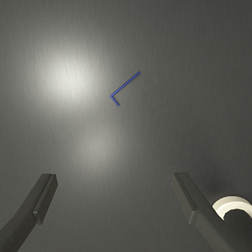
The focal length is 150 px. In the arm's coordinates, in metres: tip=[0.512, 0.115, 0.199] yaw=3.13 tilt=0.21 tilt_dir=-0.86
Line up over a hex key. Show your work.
Hex key: at (122, 87)
Spot straight below the gripper: (128, 110)
Offset right in the picture ≈ -0.014 m
Offset up in the picture ≈ 0.051 m
Picture right, in the arm's axes = (cos(yaw), sin(yaw)) = (cos(3.13), sin(3.13)) = (-1.000, 0.012)
Picture up, in the arm's axes = (-sin(yaw), cos(yaw)) = (-0.012, -1.000)
Move = offset right × picture right + offset up × picture up = -0.014 × (-1.000, 0.012) + 0.051 × (-0.012, -1.000) = (0.013, -0.051) m
Goal = tip + move = (0.512, 0.115) + (0.013, -0.051) = (0.525, 0.064) m
Length of the move = √(0.013² + (-0.051)²) = 0.053 m
Lined up before moving (within 0.02 m)? 0.053 ≥ 0.02, so no
